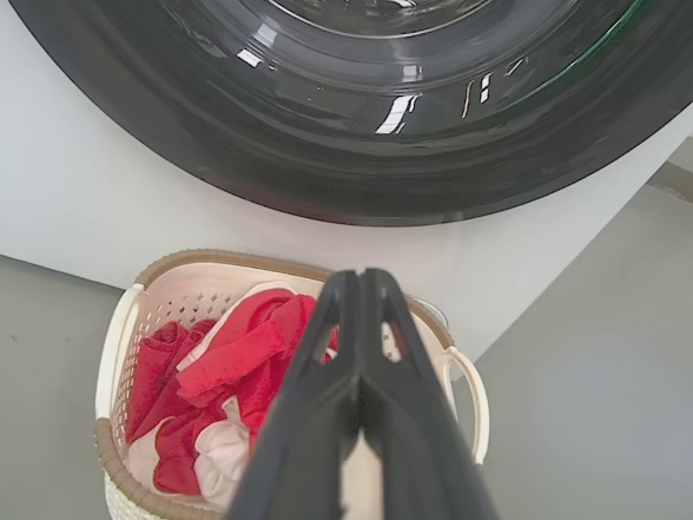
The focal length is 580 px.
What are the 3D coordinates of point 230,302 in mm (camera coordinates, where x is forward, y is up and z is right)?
(522, -38, -102)

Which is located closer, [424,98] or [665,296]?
[424,98]

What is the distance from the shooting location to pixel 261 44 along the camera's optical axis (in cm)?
38.6

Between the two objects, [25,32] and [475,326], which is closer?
[25,32]

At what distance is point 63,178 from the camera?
0.473 meters

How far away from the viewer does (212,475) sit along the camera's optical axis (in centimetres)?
43.2

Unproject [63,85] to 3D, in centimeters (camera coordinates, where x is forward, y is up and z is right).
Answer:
(40.9, 12.7, -20.7)

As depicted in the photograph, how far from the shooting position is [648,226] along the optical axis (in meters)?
1.136

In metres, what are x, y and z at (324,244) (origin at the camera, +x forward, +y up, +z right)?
(0.510, 0.013, -0.018)

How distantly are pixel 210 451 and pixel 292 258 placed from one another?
17.2cm

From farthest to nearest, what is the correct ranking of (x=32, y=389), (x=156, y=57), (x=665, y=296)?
(x=665, y=296) > (x=32, y=389) > (x=156, y=57)

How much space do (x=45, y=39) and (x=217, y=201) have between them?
0.588ft

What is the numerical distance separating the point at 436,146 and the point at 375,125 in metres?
0.045

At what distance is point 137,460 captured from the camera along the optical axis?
441 mm

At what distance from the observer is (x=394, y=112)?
39.0cm

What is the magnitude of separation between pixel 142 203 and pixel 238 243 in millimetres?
88

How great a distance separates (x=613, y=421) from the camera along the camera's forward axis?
0.727 m

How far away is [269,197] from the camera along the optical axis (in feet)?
1.389

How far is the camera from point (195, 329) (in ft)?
1.694

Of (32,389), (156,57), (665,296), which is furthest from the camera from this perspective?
(665,296)

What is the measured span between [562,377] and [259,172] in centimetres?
52.5

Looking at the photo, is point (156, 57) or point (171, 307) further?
point (171, 307)

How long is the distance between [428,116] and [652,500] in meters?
0.548
